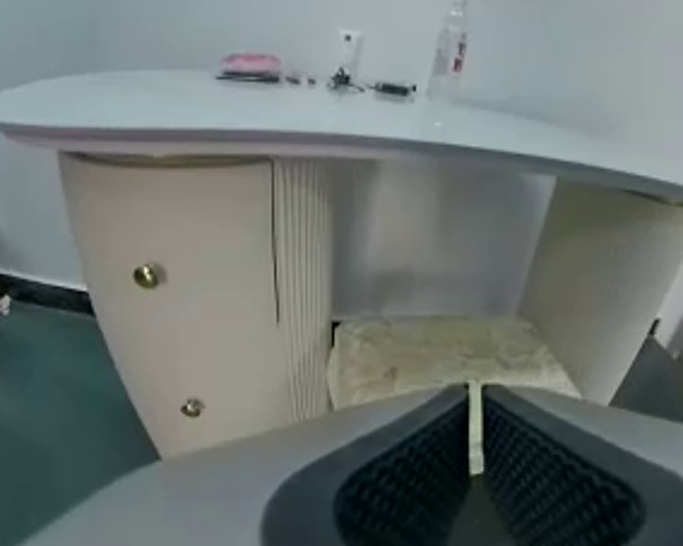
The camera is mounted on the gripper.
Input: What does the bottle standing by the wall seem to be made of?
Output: It seems to be made of clear plastic.
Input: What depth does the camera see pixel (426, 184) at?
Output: approximately 85.3 cm
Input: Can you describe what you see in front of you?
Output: A white desk with round-knobbed fronts on the left has a few small items and a bottle on top, with a cream padded seat tucked under it and dark gripper fingers in the foreground.
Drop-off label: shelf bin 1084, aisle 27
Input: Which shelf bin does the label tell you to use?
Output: Shelf bin 1084
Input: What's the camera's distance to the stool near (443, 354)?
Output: approximately 52.3 cm
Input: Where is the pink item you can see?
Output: The pink item is on top of the white desk, near the wall.
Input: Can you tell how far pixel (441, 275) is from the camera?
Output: approximately 98.9 cm
